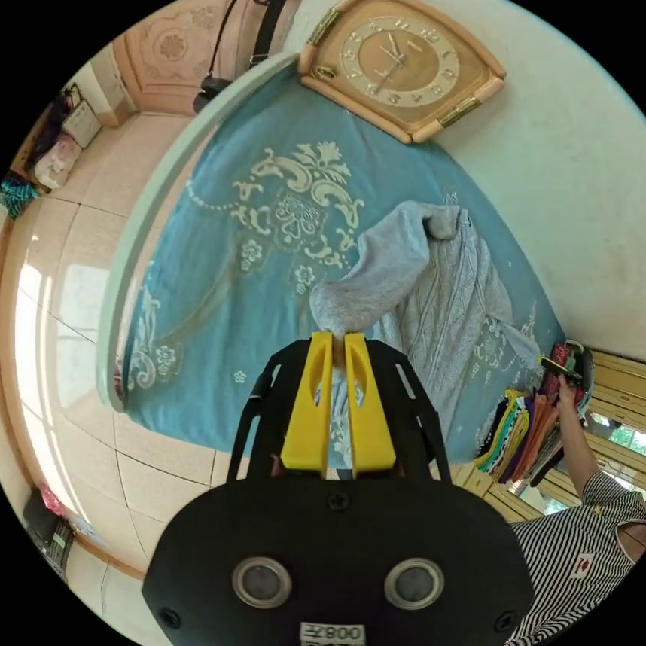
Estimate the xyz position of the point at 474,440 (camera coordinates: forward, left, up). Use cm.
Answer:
(63.0, -61.4, -47.3)

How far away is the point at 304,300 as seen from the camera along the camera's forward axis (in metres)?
0.40

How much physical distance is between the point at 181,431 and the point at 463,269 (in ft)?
2.58

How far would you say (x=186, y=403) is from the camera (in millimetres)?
344

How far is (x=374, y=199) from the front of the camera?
1.348ft

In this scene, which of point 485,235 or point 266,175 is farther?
point 485,235

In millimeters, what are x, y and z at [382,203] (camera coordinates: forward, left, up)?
(417, -126, 267)

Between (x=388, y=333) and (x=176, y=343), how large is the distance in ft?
1.35

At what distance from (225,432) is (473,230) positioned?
824 millimetres

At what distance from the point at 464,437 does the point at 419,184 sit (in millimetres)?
847

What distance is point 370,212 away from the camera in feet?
1.35

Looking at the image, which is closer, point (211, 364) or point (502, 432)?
point (211, 364)

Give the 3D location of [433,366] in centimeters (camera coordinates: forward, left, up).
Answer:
(49.4, -28.7, -11.0)

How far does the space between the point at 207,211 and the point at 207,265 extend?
0.326ft

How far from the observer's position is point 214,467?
859 millimetres

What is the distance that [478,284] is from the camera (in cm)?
51.5

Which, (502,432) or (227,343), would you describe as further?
(502,432)

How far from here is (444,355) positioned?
50.6 cm

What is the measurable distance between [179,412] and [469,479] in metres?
2.13

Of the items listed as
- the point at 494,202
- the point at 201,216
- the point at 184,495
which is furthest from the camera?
the point at 184,495

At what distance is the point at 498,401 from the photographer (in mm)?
664

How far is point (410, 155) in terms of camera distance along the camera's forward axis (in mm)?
422

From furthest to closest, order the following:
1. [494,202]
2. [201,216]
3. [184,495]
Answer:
[184,495] → [494,202] → [201,216]
